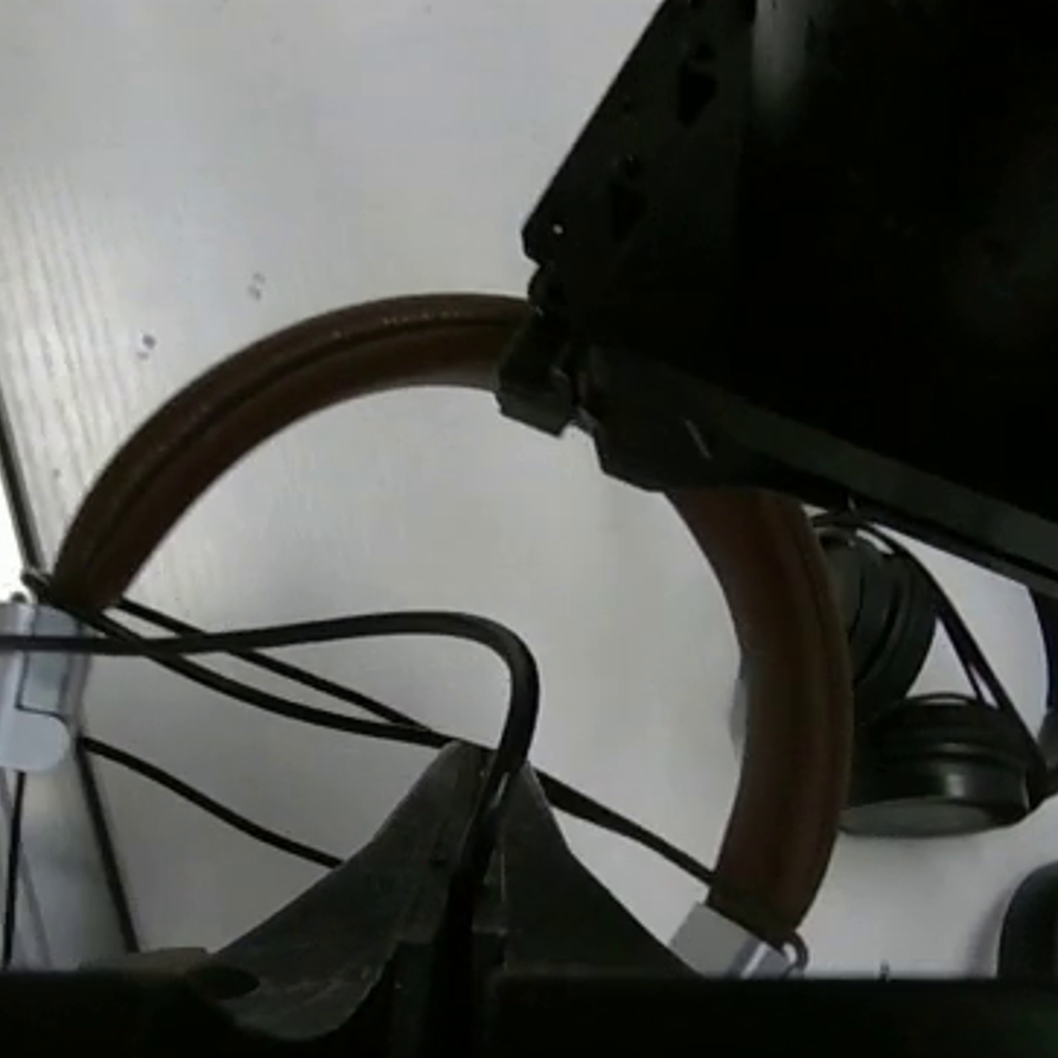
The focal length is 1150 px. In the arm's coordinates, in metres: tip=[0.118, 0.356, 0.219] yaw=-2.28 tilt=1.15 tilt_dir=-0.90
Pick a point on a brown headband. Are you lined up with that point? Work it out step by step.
Brown headband: at (406, 342)
Spot straight below the gripper: (239, 840)
Offset right in the picture ≈ -0.004 m
Offset up in the picture ≈ 0.075 m
Picture right, in the arm's axes = (cos(yaw), sin(yaw)) = (cos(-2.28), sin(-2.28)) = (-0.651, -0.759)
Picture up, in the arm's axes = (-sin(yaw), cos(yaw)) = (0.759, -0.651)
Move = offset right * picture right + offset up * picture up = -0.004 * (-0.651, -0.759) + 0.075 * (0.759, -0.651) = (0.060, -0.046) m
New position = tip + move = (0.118, 0.356) + (0.060, -0.046) = (0.178, 0.310) m
Distance to move = sqrt(0.060^2 + (-0.046)^2) = 0.076 m
Lined up (within 0.02 m)? 0.076 >= 0.02, so no
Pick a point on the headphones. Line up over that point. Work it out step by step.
Headphones: at (945, 765)
Spot straight below the gripper: (239, 840)
Offset right in the picture ≈ 0.212 m
Offset up in the picture ≈ 0.026 m
Picture right, in the arm's axes = (cos(yaw), sin(yaw)) = (cos(-2.28), sin(-2.28)) = (-0.651, -0.759)
Picture up, in the arm's axes = (-sin(yaw), cos(yaw)) = (0.759, -0.651)
Move = offset right * picture right + offset up * picture up = 0.212 * (-0.651, -0.759) + 0.026 * (0.759, -0.651) = (-0.118, -0.178) m
New position = tip + move = (0.118, 0.356) + (-0.118, -0.178) = (0.000, 0.178) m
Distance to move = sqrt((-0.118)^2 + (-0.178)^2) = 0.214 m
Lined up before moving (within 0.02 m)? 0.214 >= 0.02, so no
